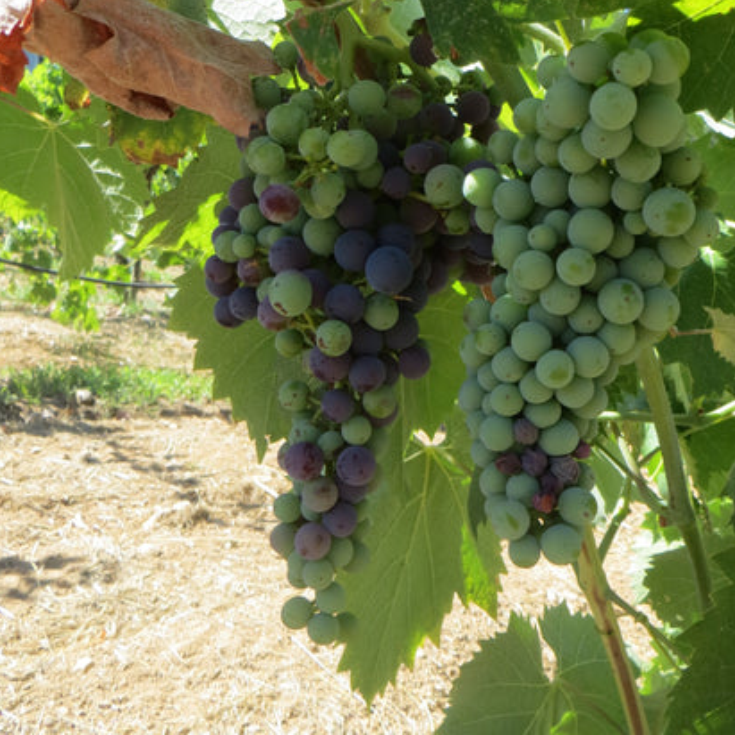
[request] How do the green grape at (567, 102) and the dried leaf at (732, 338) compare, which is closer to the camera?
[reply] the green grape
[request] Which has more distance from the camera: the grape stem at (675, 471) or the grape at (669, 211)?
[reply] the grape stem
[request] The grape at (669, 211) and the dried leaf at (732, 338): distance? Round it.
[reply] around 6 inches
[request] How far does the grape stem at (675, 471) sit from the green grape at (567, 102)? Round it.
[reply] around 7 inches
